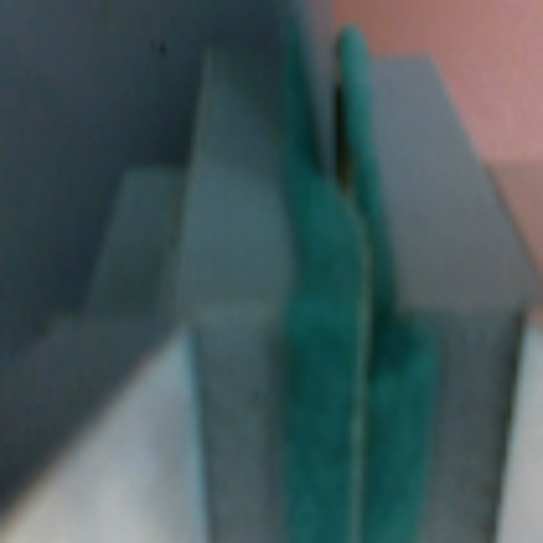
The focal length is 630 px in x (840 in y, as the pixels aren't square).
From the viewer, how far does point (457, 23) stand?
18.1cm

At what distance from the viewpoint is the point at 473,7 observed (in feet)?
0.590

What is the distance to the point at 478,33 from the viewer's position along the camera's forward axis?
183mm

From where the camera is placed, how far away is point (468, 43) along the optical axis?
184mm

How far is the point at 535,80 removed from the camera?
0.629ft

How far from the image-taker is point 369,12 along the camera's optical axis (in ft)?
0.572

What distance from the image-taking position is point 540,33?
18.7 centimetres

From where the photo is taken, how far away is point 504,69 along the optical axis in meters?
0.189

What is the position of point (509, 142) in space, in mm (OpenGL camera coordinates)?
(74, 30, -198)

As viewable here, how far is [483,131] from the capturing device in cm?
19.5
